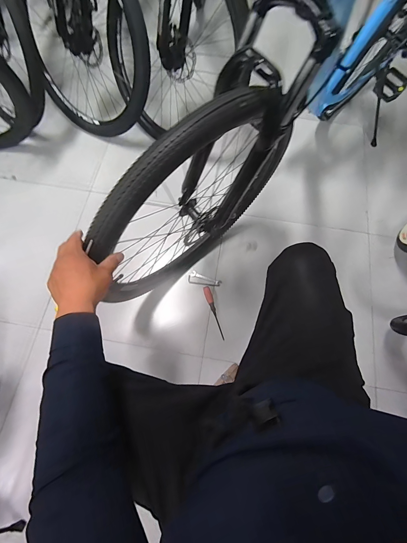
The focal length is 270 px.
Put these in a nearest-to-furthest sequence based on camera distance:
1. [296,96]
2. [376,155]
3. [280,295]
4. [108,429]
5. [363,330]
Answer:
[108,429] < [296,96] < [280,295] < [363,330] < [376,155]

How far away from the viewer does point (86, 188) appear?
120.4 centimetres

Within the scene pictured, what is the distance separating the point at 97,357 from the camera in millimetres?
415

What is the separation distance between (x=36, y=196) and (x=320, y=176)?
124.3 cm

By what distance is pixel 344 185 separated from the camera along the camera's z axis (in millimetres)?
1167

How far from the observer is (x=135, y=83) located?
1039 millimetres

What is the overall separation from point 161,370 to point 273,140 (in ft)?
2.41

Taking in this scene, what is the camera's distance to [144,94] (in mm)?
1065

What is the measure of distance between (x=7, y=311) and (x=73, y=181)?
24.05 inches

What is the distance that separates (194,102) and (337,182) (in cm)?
67.9

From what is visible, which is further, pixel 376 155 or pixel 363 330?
pixel 376 155

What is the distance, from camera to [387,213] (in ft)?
3.88

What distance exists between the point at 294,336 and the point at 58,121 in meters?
1.38

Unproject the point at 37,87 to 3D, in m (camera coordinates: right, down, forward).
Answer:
(-0.622, -0.690, 1.015)

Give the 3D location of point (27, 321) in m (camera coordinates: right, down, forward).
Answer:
(-0.666, 0.188, 1.023)

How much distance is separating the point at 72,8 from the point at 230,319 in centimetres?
128.8

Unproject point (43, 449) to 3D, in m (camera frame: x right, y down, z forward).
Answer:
(-0.198, 0.221, 0.335)

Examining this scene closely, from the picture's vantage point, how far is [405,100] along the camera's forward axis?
51.12 inches

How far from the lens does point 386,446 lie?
1.090ft

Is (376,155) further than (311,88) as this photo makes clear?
Yes

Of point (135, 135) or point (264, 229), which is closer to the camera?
point (264, 229)

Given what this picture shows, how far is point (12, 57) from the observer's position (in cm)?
104.3

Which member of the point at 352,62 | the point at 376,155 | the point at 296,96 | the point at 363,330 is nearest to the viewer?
the point at 296,96
